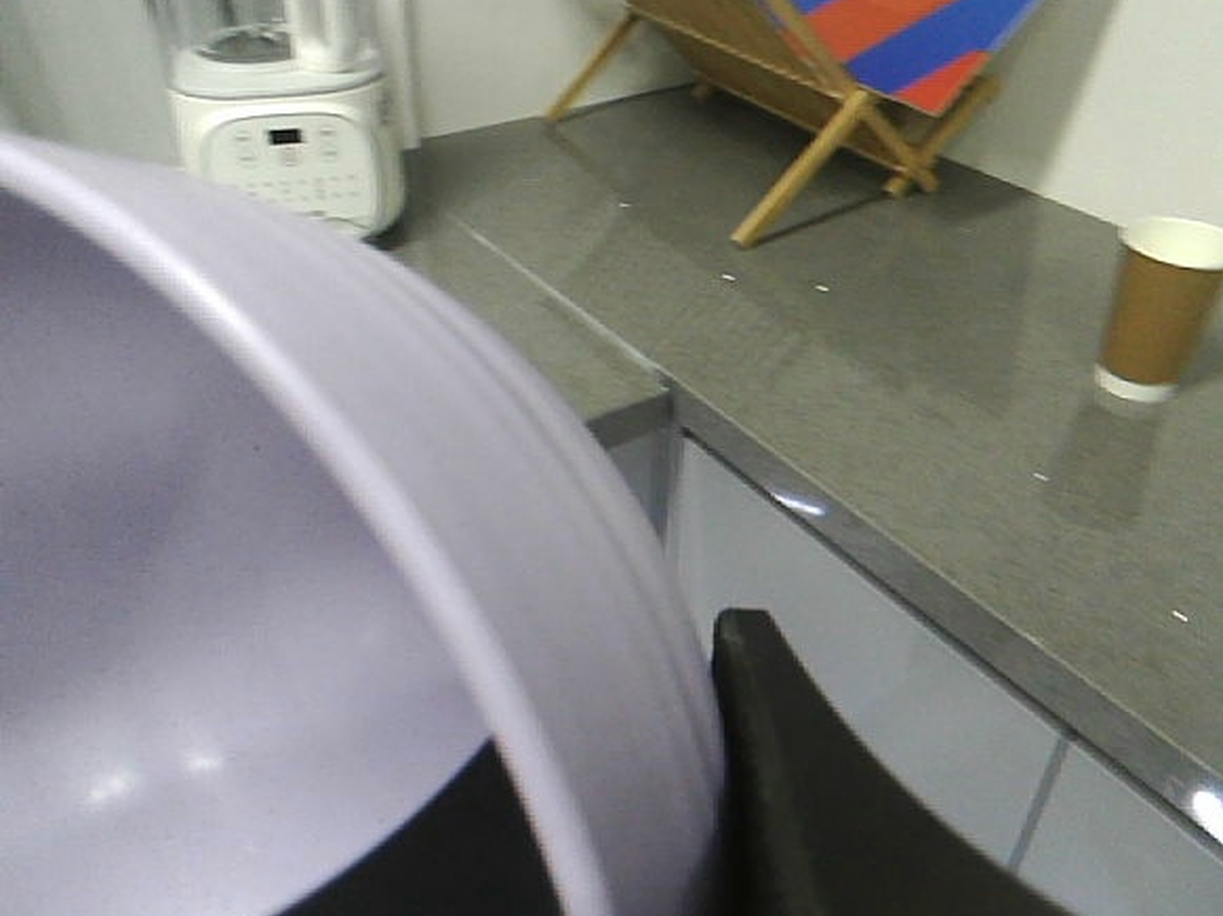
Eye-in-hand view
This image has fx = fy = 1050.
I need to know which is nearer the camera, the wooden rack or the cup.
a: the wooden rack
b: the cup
b
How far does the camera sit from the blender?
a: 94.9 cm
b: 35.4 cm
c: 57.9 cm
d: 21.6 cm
a
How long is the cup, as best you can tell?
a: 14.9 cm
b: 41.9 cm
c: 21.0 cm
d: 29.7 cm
a
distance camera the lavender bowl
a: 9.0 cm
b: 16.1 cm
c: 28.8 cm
b
